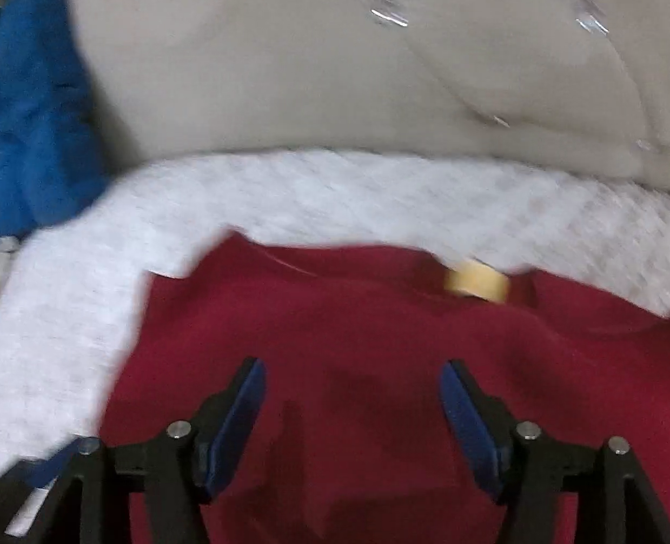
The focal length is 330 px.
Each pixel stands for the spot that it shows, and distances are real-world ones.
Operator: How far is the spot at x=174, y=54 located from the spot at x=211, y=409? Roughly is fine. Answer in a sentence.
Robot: From the spot at x=174, y=54 to the spot at x=211, y=409 it is 15 inches.
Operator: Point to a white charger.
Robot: I can't find the white charger in this picture.
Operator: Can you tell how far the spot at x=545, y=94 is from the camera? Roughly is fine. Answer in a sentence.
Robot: The estimated depth of the spot at x=545, y=94 from the camera is 7 inches.
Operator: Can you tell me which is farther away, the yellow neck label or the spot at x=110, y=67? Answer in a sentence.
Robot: Of the pair the yellow neck label and the spot at x=110, y=67, the one farther out is the spot at x=110, y=67.
